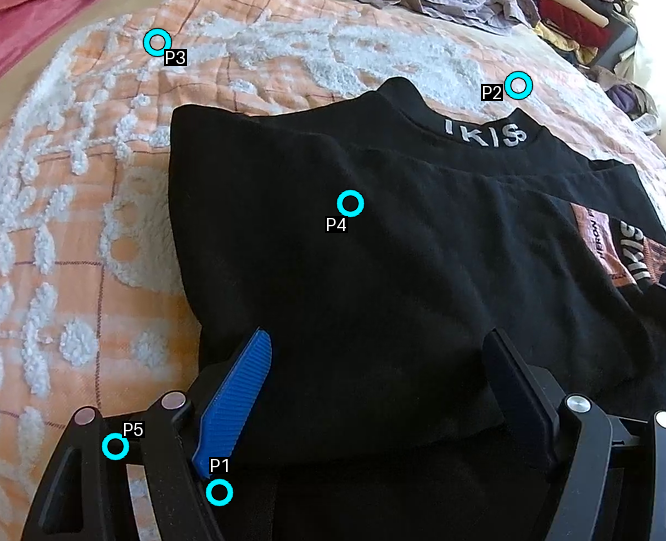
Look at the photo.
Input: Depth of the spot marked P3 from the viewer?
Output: 10.0 inches
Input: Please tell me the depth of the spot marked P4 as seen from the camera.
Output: 5.2 inches
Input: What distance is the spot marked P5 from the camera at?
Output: 2.5 inches
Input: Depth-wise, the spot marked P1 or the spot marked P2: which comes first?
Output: The spot marked P1
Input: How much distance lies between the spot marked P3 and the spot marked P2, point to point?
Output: 17.1 inches
